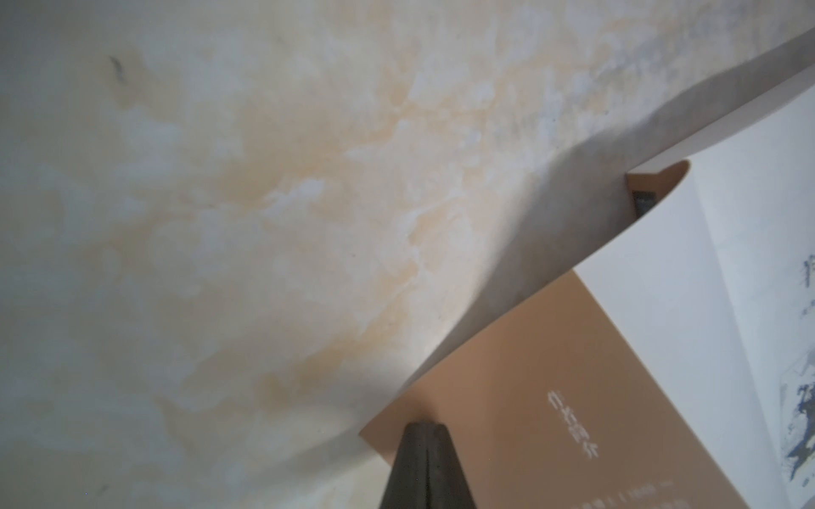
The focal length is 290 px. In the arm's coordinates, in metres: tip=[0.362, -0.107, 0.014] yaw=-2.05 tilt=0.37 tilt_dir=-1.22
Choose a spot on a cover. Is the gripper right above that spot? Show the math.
Cover: at (529, 374)
Where the gripper would land: (410, 419)
Gap right in the image ≈ 0.031 m
Gap up in the image ≈ 0.020 m
Image right, in the arm's axes = (cos(yaw), sin(yaw)) = (cos(-2.05), sin(-2.05)) = (-0.461, -0.887)
Image up, in the arm's axes = (-sin(yaw), cos(yaw)) = (0.887, -0.461)
Move = gap right · image right + gap up · image up = 0.031 · (-0.461, -0.887) + 0.020 · (0.887, -0.461) = (0.003, -0.037) m
New position = tip + move = (0.362, -0.107) + (0.003, -0.037) = (0.365, -0.144) m
Distance to move = √(0.003² + (-0.037)²) = 0.037 m
Lined up (within 0.02 m)? 0.037 ≥ 0.02, so no
